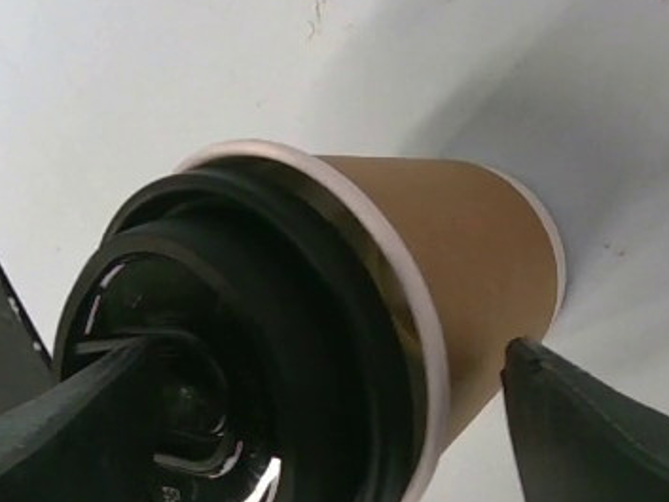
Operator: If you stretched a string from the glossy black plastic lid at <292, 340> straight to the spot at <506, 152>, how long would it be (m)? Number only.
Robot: 0.111
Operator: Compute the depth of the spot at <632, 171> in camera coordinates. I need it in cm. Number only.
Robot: 19.3
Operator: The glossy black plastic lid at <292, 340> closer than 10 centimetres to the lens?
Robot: no
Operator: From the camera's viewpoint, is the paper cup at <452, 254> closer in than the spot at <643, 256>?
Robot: yes
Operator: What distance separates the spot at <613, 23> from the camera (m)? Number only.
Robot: 0.189
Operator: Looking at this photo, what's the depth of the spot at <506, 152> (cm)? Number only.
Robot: 21.4
